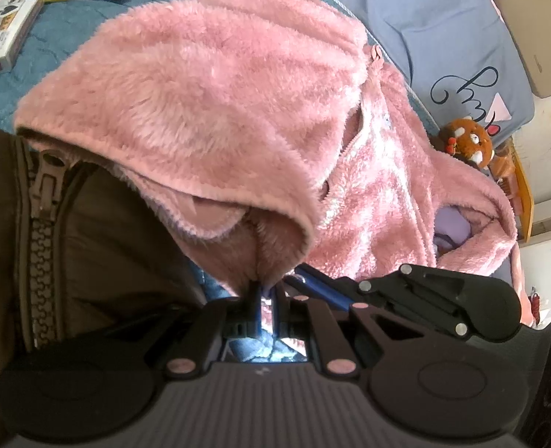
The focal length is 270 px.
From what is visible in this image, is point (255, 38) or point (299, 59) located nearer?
point (255, 38)

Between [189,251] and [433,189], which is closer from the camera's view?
[189,251]

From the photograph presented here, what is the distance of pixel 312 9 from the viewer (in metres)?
0.281

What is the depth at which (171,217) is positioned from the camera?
0.106 metres

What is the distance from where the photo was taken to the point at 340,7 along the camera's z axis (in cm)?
48.5

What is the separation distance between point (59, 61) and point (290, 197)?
17.4 cm

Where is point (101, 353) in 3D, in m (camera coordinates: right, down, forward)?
(-0.046, 0.035, 0.057)

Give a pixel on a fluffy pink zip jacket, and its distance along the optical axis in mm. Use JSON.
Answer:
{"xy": [217, 108], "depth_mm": 109}

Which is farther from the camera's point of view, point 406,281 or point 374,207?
point 374,207

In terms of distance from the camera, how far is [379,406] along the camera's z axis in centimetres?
4.6

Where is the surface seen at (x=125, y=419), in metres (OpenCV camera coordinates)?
(-0.030, 0.040, 0.039)

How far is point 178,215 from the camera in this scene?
0.106 m

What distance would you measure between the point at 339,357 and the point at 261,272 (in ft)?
0.224

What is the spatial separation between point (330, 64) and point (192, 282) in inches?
10.90

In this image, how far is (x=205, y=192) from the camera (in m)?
0.107

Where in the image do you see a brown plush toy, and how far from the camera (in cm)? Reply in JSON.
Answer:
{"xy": [468, 143], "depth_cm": 55.0}

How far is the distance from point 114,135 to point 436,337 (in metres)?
0.131

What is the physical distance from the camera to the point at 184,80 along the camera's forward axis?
0.101 metres

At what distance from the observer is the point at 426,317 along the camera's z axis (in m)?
0.125
